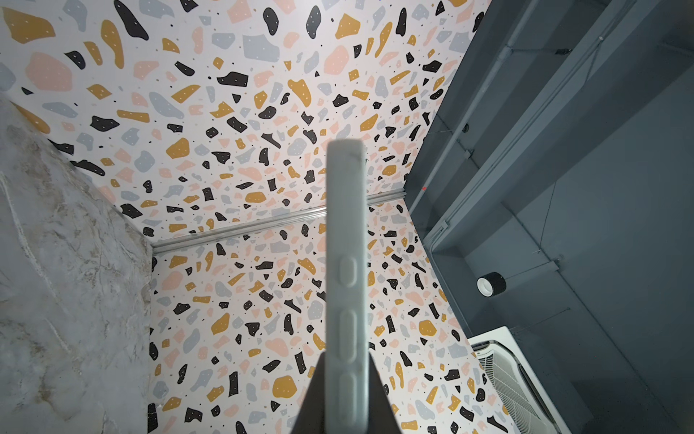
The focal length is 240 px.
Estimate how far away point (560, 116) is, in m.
1.868
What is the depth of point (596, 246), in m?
2.028
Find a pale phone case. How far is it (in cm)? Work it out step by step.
Pixel: (345, 312)
Opposite edges: (327, 286), (366, 286)
Span in pixels = 366 − 327 = 39 px
Real span ≈ 1.0 cm
Distance from the camera = focal length × real span / span in pixels = 240 × 1.0 / 39 = 6.2 cm
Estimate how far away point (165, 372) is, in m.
0.641
